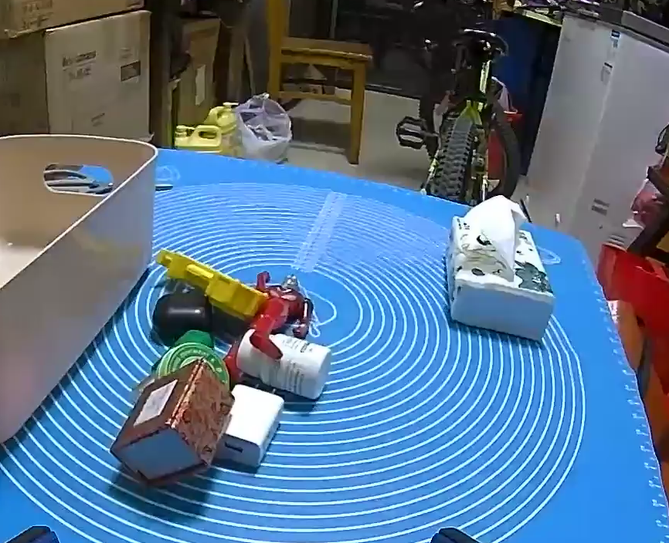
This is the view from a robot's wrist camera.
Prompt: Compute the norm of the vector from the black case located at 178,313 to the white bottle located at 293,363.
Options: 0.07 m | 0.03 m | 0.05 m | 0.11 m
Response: 0.11 m

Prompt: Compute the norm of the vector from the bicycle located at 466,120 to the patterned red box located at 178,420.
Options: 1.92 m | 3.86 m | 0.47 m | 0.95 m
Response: 0.95 m

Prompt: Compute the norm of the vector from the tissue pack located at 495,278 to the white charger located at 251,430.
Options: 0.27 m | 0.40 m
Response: 0.27 m

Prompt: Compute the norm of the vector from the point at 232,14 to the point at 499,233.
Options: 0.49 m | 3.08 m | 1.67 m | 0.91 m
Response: 1.67 m

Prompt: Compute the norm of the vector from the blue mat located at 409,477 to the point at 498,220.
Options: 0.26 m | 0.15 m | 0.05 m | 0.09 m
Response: 0.26 m

